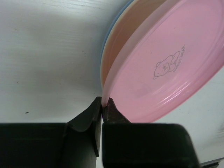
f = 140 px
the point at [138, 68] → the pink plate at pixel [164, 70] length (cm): 5.8
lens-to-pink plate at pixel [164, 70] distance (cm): 18.5
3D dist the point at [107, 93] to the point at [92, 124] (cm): 4.0
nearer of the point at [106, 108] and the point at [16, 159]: point at [16, 159]
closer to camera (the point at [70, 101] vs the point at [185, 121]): point at [70, 101]
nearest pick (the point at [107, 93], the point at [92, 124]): point at [92, 124]
